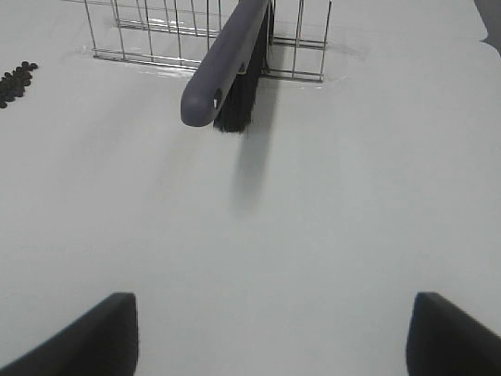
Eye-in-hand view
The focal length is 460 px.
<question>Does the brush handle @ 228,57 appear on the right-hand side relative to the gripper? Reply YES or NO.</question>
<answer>NO</answer>
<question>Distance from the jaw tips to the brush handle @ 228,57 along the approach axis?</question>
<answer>about 32.3 centimetres</answer>
